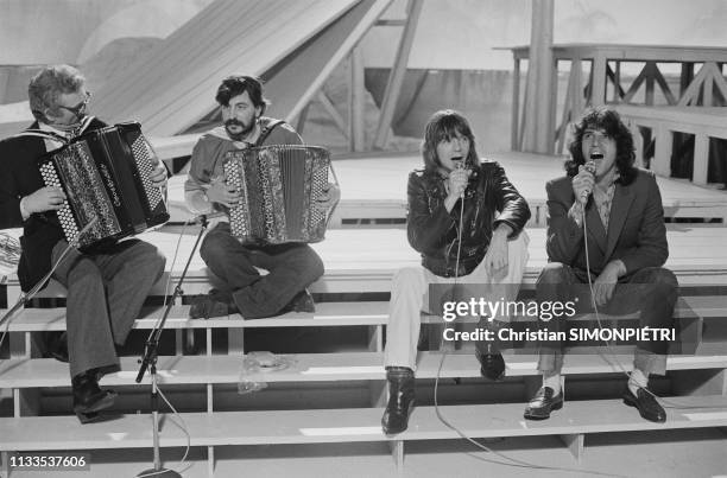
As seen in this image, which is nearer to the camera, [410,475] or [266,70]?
[410,475]

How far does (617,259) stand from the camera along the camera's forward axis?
5.64 metres

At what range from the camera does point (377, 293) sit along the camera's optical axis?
806 centimetres

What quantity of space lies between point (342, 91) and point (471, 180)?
50.0 feet

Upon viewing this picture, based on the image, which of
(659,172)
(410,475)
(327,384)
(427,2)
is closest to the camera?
(410,475)

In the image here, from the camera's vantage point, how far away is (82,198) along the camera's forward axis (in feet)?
17.6

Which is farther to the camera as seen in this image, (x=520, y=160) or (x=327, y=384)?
(x=520, y=160)

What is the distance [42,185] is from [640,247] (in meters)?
1.90

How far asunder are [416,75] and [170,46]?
20.2ft

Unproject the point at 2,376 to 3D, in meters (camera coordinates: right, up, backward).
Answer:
(-1.13, -0.43, -5.60)

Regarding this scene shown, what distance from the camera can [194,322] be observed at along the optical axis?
5.92 meters

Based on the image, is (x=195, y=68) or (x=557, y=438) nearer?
(x=557, y=438)

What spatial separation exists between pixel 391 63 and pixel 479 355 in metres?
13.6

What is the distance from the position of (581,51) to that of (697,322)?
23.0 feet

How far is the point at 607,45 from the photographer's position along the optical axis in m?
12.8

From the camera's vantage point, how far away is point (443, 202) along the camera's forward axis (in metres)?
5.46

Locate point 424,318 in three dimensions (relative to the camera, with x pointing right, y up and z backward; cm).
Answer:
(20, -26, -575)

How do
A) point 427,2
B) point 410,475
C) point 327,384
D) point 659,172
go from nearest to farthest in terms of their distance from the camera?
point 410,475 < point 327,384 < point 659,172 < point 427,2

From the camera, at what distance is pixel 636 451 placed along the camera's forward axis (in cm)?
562

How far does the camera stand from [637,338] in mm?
5473

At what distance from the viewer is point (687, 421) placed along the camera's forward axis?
18.1 feet

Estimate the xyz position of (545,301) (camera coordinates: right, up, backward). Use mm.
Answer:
(557, -192, -5469)

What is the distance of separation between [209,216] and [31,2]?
13.7 m
